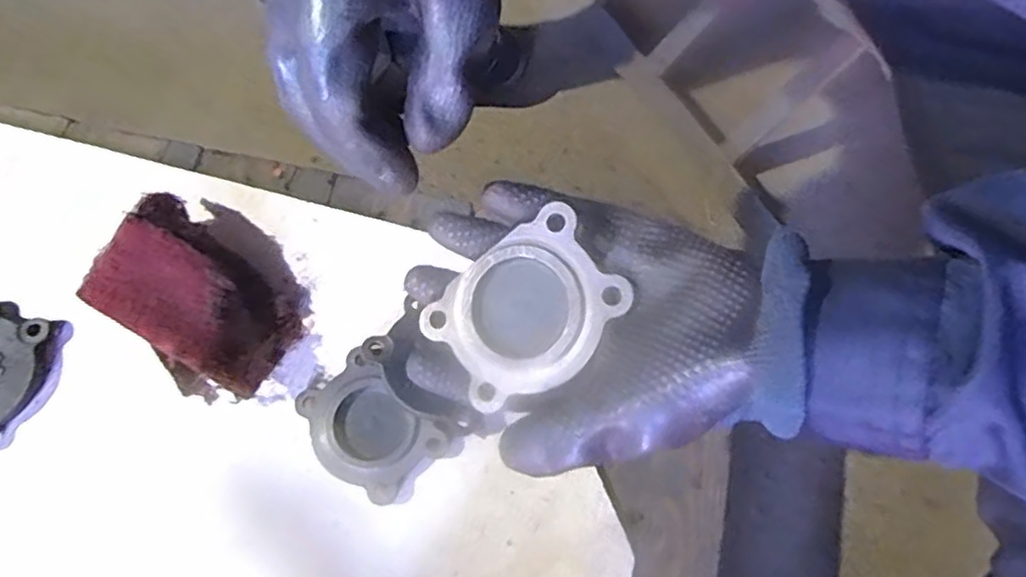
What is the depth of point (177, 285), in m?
0.387
